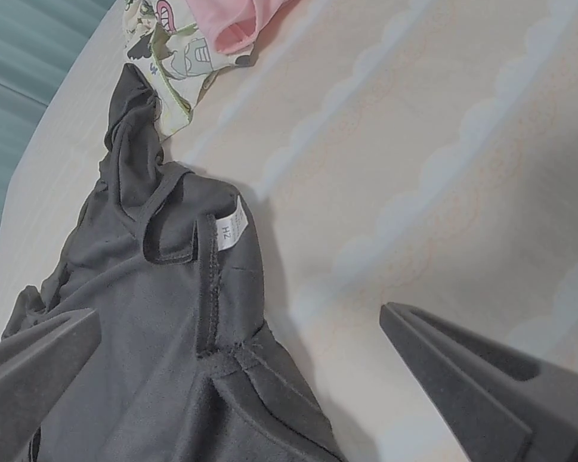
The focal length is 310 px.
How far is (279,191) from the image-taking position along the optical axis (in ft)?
0.616

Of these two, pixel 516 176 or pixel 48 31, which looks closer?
pixel 516 176

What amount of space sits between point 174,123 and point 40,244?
41.0 centimetres

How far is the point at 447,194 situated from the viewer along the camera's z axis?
0.135m

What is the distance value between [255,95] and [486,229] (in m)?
0.176

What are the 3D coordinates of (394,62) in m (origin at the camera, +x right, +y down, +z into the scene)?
(0.064, -0.092, 0.159)

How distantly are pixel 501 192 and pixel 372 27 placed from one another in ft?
0.423

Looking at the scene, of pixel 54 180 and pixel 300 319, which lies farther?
pixel 54 180

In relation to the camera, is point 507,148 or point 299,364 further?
point 299,364

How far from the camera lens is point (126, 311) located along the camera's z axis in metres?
0.231

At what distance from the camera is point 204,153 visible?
0.779 feet

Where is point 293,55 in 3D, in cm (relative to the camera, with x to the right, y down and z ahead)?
(0.7, -12.7, 20.5)

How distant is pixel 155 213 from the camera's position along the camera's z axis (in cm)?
20.4

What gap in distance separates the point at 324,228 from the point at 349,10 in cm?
15.3

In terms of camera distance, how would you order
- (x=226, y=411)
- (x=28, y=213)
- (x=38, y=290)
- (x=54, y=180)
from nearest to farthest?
1. (x=226, y=411)
2. (x=38, y=290)
3. (x=54, y=180)
4. (x=28, y=213)

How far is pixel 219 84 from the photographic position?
24.8cm

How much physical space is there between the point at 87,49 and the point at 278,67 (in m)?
1.007

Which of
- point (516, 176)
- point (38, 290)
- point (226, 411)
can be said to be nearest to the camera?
point (516, 176)

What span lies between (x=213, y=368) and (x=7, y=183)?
2.079 metres

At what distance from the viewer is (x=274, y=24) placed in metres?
0.224

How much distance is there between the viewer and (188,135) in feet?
0.840

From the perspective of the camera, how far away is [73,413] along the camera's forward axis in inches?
9.89

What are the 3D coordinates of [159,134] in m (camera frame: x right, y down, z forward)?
(-0.128, -0.093, 0.279)
